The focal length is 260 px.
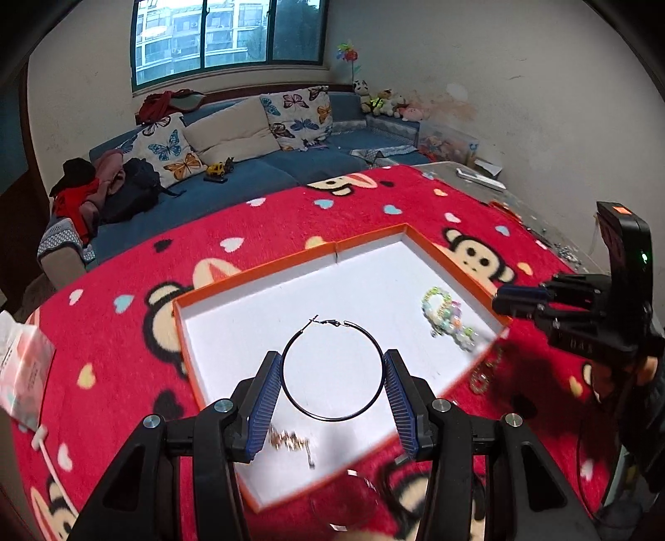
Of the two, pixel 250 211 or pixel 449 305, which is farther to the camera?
pixel 250 211

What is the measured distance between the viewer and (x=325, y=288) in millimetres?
310

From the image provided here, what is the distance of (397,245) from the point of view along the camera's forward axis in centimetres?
38.4

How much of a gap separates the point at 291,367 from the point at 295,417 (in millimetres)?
50

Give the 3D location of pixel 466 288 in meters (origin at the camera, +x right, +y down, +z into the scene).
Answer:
(0.183, -0.002, 0.317)

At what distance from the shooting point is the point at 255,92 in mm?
1675

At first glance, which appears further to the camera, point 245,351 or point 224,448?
point 245,351

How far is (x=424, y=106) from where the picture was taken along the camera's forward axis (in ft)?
6.125

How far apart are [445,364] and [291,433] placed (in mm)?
176

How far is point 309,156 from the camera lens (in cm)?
160.4

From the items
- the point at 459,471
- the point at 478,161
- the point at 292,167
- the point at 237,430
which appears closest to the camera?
the point at 459,471

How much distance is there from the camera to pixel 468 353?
0.267 meters

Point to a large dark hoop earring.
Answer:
(332, 328)

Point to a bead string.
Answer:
(484, 374)

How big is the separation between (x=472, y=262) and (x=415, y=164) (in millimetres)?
1651

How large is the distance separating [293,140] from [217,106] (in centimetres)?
68.6

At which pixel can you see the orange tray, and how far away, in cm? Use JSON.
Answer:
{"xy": [365, 239], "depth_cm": 34.8}

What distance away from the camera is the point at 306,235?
380 millimetres

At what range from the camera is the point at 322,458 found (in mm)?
183

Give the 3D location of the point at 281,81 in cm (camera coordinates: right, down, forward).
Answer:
(-56.2, -226.7, 206.4)
